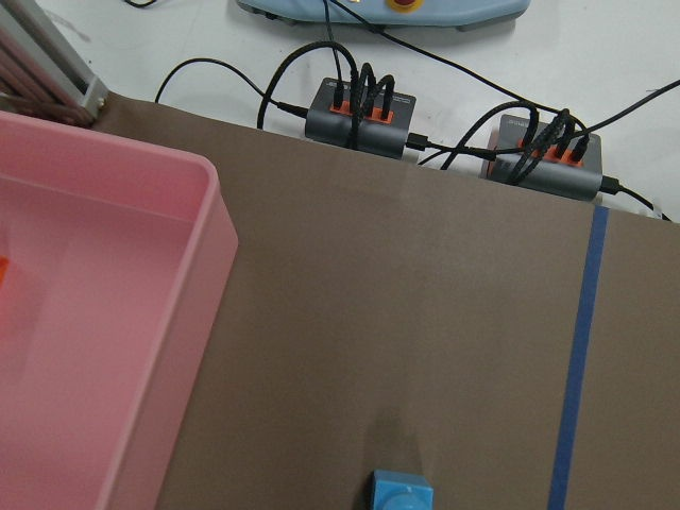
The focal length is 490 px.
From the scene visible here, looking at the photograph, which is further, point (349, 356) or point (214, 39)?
point (214, 39)

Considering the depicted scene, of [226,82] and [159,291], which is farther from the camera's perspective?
[226,82]

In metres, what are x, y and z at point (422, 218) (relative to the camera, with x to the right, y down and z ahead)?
(0.057, -0.025, 0.346)

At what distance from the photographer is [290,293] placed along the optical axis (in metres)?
0.333

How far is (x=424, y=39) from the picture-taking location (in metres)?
0.507

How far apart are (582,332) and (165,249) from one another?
288 millimetres

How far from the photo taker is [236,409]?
314mm

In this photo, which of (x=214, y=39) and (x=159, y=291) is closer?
(x=159, y=291)

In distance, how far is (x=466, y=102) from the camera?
491 millimetres

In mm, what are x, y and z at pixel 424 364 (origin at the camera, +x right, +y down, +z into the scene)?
(54, 73, 321)

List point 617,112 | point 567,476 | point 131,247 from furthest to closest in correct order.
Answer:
point 617,112 → point 131,247 → point 567,476

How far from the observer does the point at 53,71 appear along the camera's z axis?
310mm

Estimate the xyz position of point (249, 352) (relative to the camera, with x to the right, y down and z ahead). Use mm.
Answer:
(-61, 65, 324)

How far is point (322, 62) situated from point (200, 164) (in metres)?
0.303

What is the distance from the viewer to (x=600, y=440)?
1.009 ft

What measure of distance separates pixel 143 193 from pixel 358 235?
14.4 centimetres

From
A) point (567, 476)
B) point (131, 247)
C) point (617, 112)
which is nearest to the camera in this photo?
point (567, 476)

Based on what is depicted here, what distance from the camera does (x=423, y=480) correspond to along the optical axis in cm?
28.8

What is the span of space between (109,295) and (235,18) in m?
0.339

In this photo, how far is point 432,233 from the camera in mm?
344

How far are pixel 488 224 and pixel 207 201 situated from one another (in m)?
0.197

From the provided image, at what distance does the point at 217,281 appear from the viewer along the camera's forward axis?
307mm

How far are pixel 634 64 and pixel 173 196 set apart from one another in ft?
1.556
